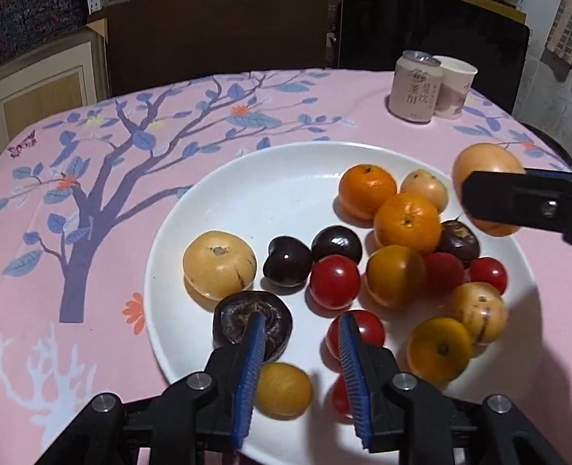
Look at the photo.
how far is the point at 118,291 from the point at 162,149 in real life
Answer in cm. -> around 18.6 centimeters
How do the point at 226,9 and the point at 212,390 compare, which is closer to the camera? -> the point at 212,390
For this image, is the point at 162,192 less than 20 centimeters away from the camera? Return a boolean. -> false
In this image, is the point at 421,263 over 42 centimeters away from the camera? Return a boolean. -> false
